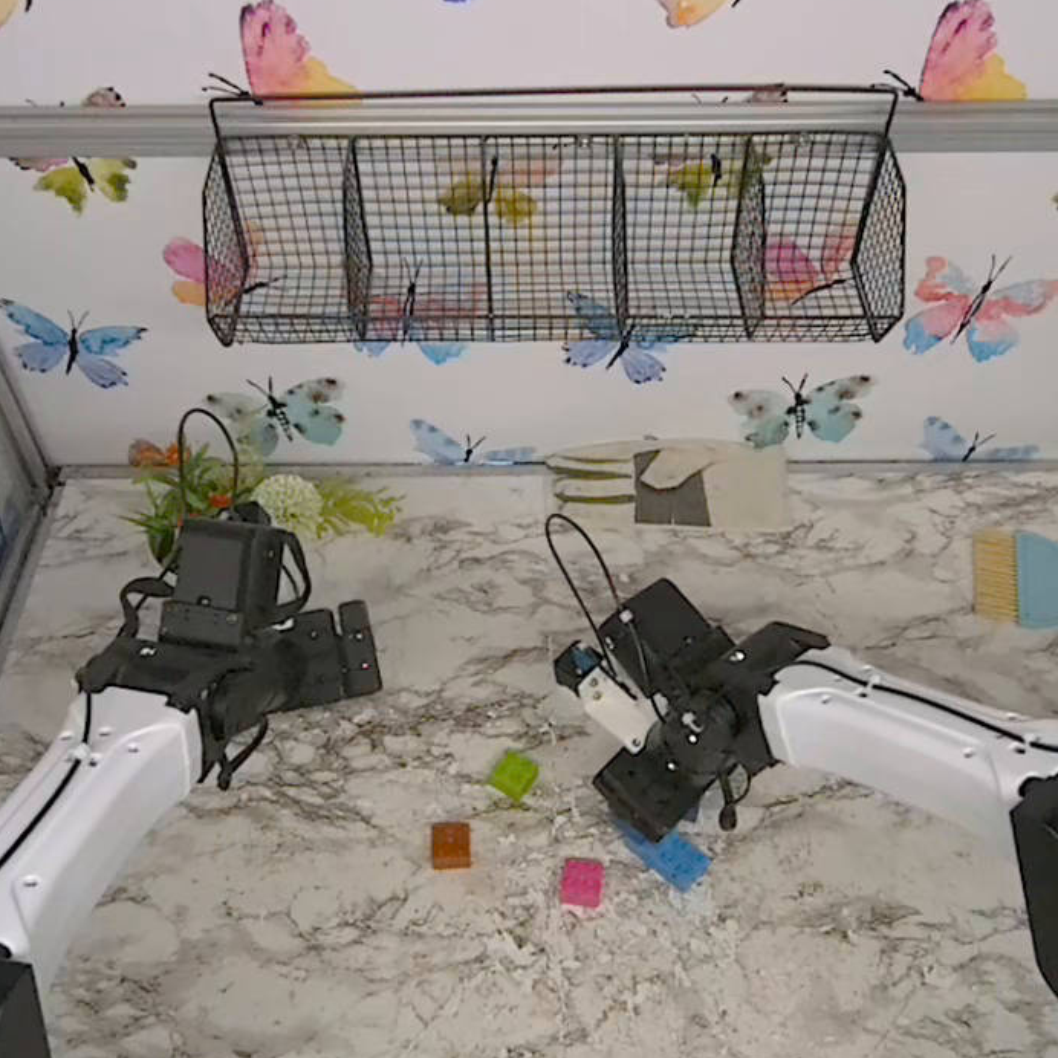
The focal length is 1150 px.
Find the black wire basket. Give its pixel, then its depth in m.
(806, 239), 1.018 m
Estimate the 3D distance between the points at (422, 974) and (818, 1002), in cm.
30.5
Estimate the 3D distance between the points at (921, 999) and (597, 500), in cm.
57.8
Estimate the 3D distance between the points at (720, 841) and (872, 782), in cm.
35.4
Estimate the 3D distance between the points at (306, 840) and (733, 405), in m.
0.621
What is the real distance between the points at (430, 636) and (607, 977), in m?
0.368
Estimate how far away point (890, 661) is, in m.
1.085
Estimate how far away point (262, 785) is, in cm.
100.0
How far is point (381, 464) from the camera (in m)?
1.279
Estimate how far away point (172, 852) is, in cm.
96.2
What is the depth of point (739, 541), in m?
1.175
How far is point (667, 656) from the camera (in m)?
0.755
